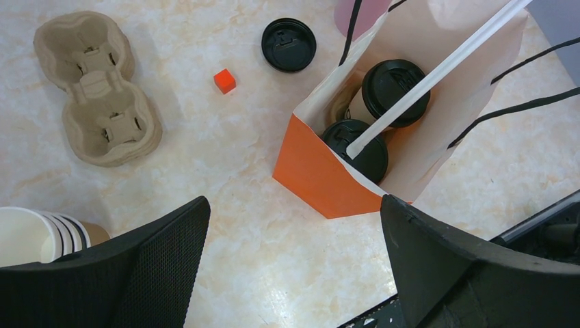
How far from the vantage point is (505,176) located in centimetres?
53.0

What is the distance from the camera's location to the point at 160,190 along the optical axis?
44.0cm

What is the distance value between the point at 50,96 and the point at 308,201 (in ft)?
1.39

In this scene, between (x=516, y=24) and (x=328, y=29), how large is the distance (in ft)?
1.09

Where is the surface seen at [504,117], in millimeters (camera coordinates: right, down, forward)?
(398, -89, 555)

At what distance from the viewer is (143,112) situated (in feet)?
1.27

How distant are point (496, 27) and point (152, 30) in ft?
1.60

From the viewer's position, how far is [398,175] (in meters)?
0.31

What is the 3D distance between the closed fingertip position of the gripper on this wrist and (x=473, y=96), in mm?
217

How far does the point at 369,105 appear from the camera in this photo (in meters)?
0.37

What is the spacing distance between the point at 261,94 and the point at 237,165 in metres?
0.13

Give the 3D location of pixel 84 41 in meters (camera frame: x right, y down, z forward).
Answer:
(-0.302, -0.177, 0.420)

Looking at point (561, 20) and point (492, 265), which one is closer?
point (492, 265)

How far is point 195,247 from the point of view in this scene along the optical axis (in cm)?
12.8

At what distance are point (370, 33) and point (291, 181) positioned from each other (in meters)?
0.22

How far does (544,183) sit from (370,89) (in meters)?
0.42

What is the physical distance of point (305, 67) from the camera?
0.50 m

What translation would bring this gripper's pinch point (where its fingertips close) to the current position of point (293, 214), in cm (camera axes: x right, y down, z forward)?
(-0.2, 5.9, 31.3)

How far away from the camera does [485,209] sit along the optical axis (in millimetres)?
510

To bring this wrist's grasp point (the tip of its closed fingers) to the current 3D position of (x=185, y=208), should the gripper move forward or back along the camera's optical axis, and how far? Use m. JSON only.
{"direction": "back", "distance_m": 0.027}

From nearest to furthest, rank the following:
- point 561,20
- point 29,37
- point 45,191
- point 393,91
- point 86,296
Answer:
point 86,296 → point 393,91 → point 45,191 → point 29,37 → point 561,20

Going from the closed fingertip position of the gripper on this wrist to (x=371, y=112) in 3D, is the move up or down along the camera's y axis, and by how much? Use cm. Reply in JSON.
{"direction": "up", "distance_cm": 8.4}

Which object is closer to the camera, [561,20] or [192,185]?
[192,185]

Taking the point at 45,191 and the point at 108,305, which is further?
the point at 45,191

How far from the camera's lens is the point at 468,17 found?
29.3 centimetres

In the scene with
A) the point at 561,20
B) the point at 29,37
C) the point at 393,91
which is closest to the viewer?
the point at 393,91

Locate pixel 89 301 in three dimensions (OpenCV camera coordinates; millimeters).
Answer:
(-44, 30, 63)
